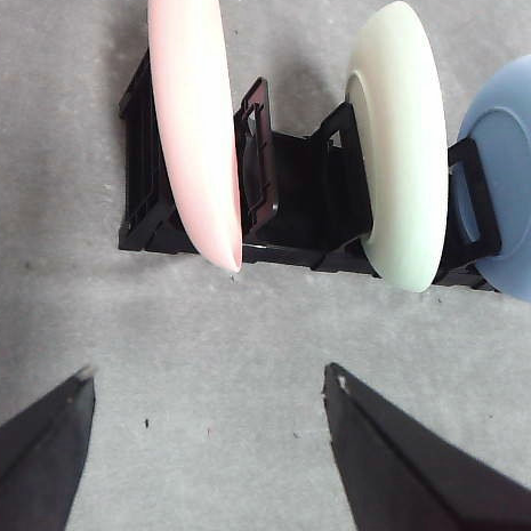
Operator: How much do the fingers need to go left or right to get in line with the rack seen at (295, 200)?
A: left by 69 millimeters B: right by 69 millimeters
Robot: B
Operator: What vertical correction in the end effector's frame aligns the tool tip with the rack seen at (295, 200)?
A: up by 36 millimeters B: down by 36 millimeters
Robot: B
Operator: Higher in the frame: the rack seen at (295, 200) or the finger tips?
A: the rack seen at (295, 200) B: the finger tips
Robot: A
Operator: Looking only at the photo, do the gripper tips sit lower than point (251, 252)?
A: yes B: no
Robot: A
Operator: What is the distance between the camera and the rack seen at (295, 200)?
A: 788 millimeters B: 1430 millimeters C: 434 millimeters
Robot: C
